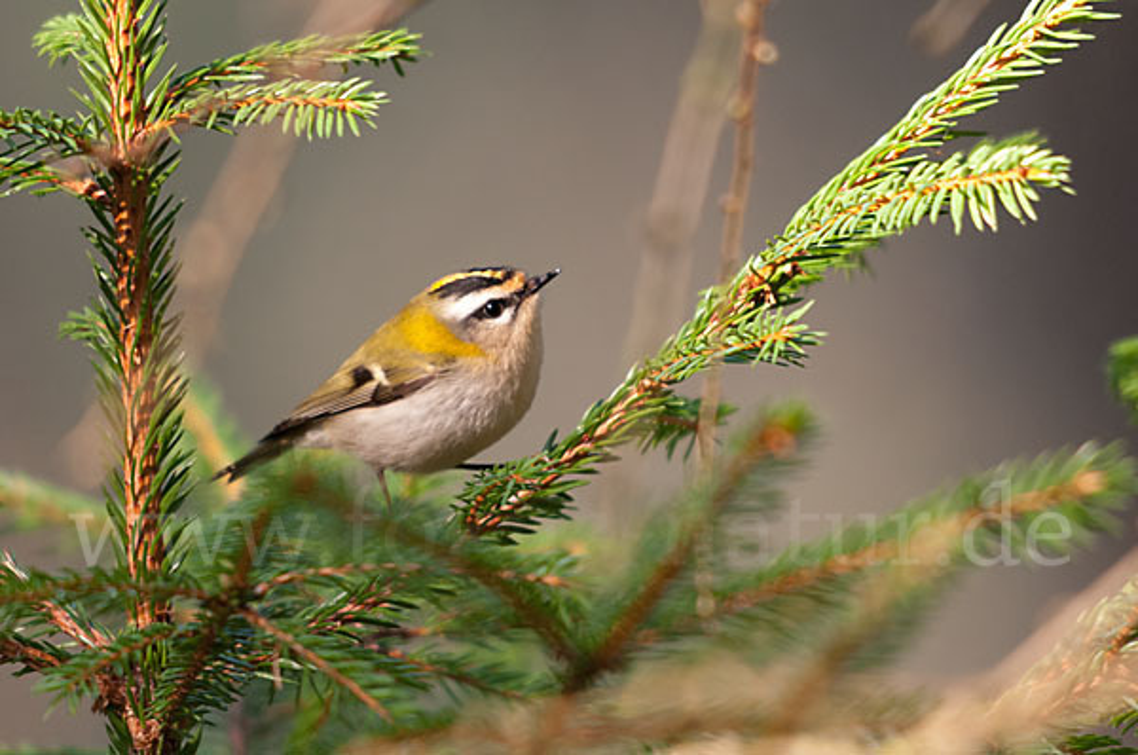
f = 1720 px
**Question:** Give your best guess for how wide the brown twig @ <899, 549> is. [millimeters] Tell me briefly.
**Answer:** Somewhere near 5mm.

